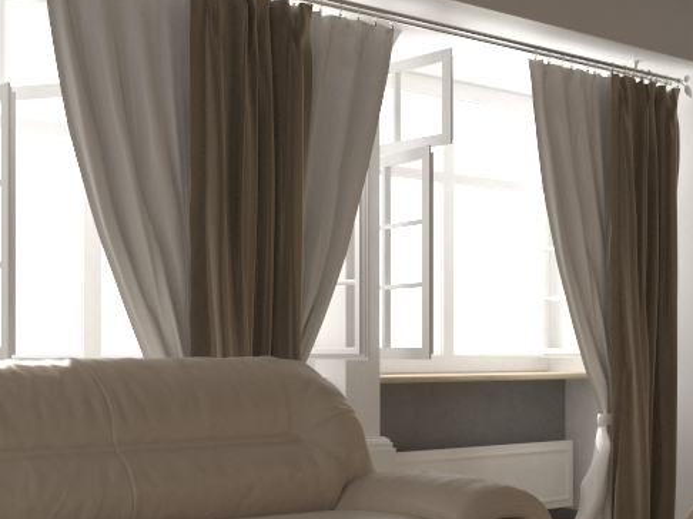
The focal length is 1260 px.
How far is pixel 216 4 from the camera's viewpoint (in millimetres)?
4434

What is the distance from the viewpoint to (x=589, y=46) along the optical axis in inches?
233

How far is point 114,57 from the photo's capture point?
421 centimetres

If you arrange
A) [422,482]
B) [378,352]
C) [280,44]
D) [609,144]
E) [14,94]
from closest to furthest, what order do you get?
[422,482], [14,94], [280,44], [378,352], [609,144]

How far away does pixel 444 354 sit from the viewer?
21.1 ft

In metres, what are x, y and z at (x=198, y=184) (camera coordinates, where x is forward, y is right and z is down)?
(4.36, -0.51, -0.26)

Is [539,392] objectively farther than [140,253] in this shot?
Yes

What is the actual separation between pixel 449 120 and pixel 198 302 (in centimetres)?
171

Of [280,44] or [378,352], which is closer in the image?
[280,44]

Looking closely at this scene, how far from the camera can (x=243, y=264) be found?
4.41m

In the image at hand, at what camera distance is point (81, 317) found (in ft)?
16.5

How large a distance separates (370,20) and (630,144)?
4.69 feet

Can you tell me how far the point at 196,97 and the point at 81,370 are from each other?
53.0 inches

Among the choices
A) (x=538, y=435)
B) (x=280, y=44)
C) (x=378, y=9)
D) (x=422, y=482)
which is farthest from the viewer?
(x=538, y=435)

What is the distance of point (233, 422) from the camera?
353cm

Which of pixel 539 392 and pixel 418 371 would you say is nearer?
pixel 418 371

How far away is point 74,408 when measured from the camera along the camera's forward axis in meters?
3.21

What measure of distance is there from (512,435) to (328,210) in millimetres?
2299

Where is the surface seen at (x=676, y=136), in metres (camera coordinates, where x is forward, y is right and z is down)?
(6.27, 1.59, -0.59)

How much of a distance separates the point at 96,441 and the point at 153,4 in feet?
5.77

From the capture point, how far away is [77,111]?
13.5 ft

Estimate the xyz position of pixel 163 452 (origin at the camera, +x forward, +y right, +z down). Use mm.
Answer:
(3316, -487, 513)

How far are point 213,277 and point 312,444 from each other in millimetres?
882
